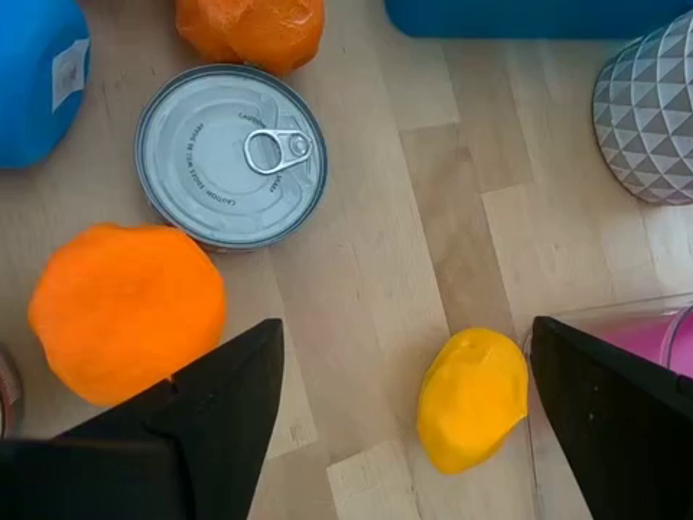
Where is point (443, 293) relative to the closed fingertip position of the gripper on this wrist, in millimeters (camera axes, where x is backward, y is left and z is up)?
(-178, -45, -3)

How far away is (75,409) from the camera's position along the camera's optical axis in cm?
21.5

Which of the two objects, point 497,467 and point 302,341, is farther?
point 497,467

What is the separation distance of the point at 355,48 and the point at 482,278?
162 millimetres

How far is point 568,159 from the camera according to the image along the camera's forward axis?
33.1cm

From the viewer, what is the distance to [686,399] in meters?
0.064

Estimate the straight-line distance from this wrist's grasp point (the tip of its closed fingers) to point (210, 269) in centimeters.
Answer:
11.3

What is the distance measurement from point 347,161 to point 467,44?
0.405ft

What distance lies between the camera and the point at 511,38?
318 millimetres

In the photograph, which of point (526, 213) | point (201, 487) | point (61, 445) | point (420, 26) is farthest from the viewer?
point (526, 213)

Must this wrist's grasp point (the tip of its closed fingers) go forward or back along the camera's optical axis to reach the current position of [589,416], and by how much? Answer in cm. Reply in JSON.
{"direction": "back", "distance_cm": 2.7}

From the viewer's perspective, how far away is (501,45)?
0.318 metres

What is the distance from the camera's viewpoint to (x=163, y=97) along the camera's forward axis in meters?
0.210

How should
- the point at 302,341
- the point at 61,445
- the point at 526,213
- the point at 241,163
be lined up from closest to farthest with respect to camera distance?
the point at 61,445, the point at 241,163, the point at 302,341, the point at 526,213

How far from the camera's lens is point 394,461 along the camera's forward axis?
26.7 centimetres

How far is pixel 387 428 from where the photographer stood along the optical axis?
0.267 m

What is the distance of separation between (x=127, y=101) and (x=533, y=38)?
0.269 m

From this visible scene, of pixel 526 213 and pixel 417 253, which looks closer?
pixel 417 253

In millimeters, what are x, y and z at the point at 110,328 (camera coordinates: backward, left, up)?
(-174, 85, -25)

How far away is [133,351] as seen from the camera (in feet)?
0.576

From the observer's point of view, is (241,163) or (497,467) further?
(497,467)

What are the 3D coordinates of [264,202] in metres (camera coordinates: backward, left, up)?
(-0.222, 0.038, 0.027)

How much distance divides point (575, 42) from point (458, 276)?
20.8cm

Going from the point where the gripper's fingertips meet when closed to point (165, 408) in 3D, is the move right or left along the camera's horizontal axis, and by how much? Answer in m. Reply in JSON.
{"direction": "left", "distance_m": 0.041}

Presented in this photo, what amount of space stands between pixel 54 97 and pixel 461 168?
21.9 cm

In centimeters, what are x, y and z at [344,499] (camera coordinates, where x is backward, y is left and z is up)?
(-25.6, 0.1, -13.0)
